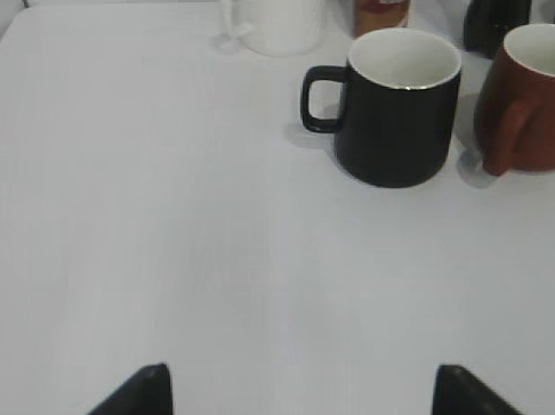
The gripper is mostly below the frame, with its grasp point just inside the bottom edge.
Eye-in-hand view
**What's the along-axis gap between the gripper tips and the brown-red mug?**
Approx. 30.1 cm

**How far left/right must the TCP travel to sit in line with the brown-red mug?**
Right 17.0 cm

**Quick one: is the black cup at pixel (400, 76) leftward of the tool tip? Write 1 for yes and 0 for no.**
0

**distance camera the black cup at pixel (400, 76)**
Approx. 43.8 cm

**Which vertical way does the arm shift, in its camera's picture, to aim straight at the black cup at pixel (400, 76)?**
Up

